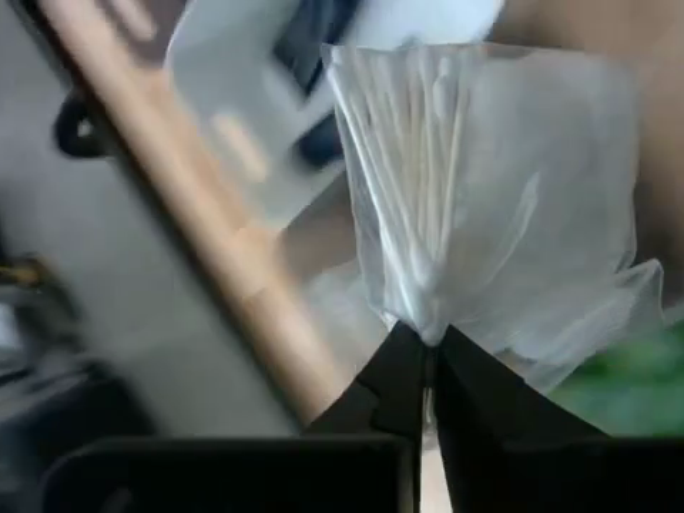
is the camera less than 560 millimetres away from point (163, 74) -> yes
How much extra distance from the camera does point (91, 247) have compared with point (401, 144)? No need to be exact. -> about 2314 millimetres
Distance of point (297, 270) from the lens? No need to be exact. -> about 296 millimetres
